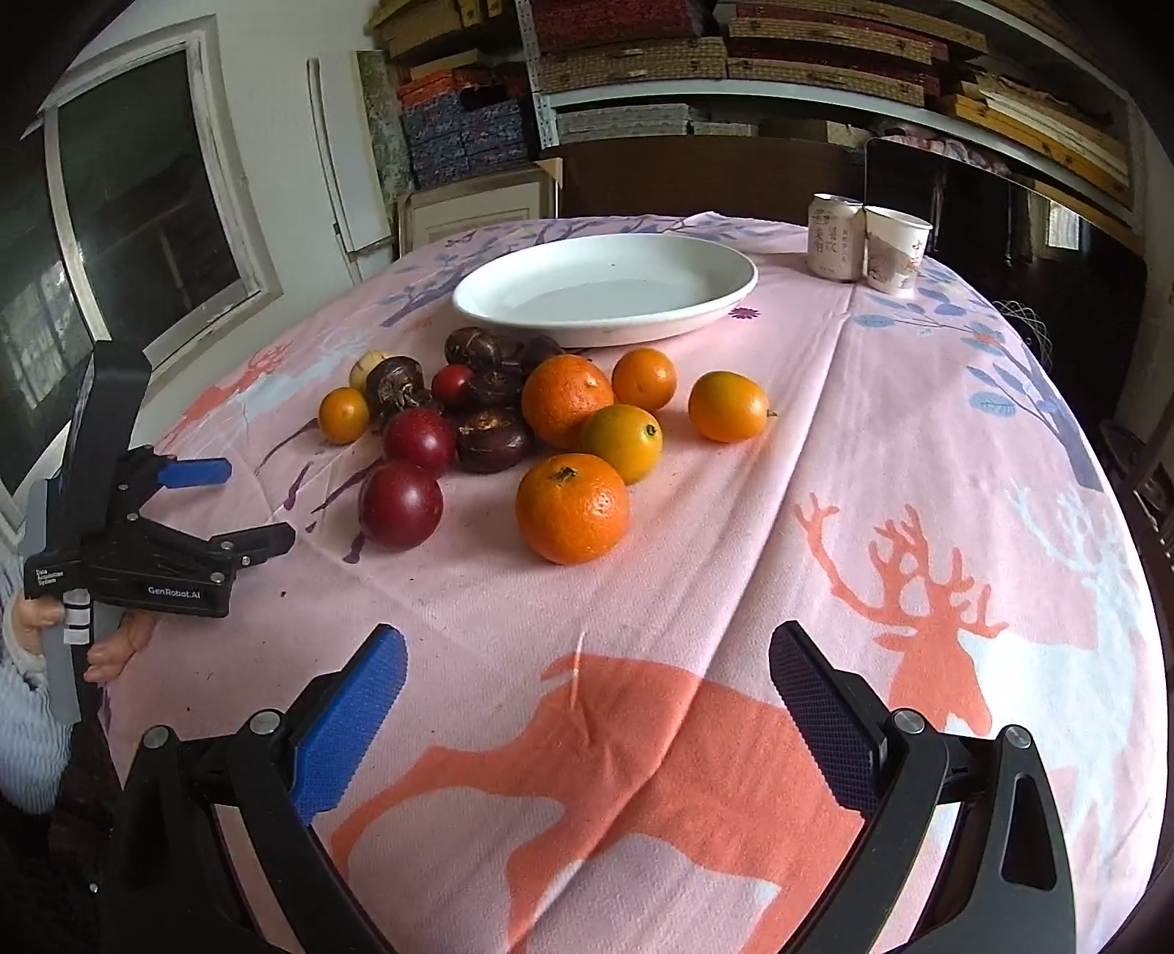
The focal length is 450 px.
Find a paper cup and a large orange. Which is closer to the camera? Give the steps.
Paper cup: pixel (897, 249), depth: about 30.7 cm
Large orange: pixel (573, 507), depth: about 16.0 cm
Depths: 16.0 < 30.7
Closer to the camera: large orange
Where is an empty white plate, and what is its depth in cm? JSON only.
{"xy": [610, 294], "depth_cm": 37.2}
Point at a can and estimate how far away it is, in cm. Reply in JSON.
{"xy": [833, 235], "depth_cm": 34.8}
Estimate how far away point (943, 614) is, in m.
0.131
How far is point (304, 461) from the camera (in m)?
0.266
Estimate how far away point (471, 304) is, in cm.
34.0
